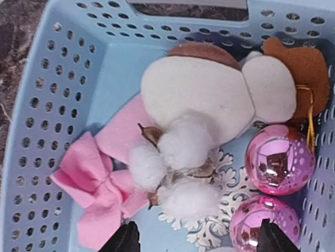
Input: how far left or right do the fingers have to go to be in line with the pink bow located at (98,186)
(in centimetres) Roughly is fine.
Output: Estimate: 8 centimetres to the left.
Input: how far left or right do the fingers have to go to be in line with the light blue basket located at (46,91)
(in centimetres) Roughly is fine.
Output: Estimate: 11 centimetres to the left.
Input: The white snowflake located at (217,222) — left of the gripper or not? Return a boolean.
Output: False
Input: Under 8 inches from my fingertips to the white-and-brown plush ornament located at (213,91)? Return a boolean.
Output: True
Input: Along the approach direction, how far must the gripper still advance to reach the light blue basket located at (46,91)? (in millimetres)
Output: Estimated 106 millimetres.
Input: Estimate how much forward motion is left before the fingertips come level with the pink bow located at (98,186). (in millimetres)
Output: It's 96 millimetres.
